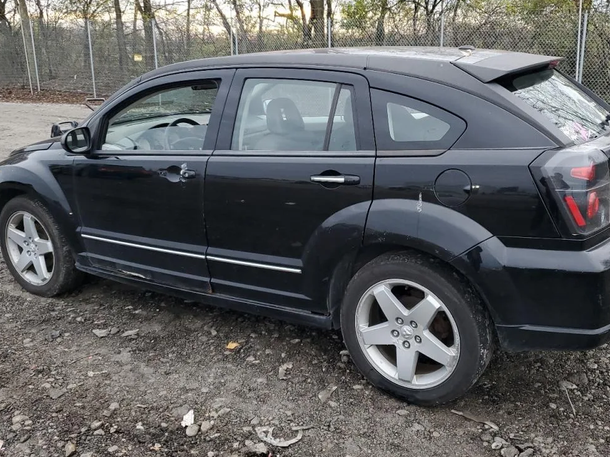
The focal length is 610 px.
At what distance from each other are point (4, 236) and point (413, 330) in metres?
3.32

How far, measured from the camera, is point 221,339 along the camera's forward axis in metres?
3.83

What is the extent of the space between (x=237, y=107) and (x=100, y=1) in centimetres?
2440

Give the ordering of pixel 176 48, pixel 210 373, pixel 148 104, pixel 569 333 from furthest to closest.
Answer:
pixel 176 48, pixel 148 104, pixel 210 373, pixel 569 333

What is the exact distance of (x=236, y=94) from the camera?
3.52m

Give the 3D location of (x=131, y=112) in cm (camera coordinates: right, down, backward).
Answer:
(-114, -76, -410)

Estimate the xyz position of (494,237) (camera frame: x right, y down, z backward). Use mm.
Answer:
(835, 40, -2664)

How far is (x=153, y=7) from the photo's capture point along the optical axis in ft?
78.8

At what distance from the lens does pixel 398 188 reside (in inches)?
113

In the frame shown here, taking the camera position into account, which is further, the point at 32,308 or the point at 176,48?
the point at 176,48

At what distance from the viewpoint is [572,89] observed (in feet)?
10.9

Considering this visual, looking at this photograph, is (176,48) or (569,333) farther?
(176,48)

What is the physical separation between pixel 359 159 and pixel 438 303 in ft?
2.63

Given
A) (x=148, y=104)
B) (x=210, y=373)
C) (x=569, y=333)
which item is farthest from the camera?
(x=148, y=104)

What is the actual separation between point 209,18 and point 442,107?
54.7 ft

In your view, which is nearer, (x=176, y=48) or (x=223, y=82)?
(x=223, y=82)

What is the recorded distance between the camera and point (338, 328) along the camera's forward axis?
130 inches

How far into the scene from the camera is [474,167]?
106 inches

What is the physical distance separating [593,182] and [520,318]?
670 millimetres

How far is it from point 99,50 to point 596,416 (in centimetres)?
1890

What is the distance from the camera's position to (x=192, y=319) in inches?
163

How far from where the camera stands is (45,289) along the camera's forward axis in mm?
4531

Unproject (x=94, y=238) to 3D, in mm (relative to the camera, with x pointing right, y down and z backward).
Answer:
(-1392, 64, -4169)
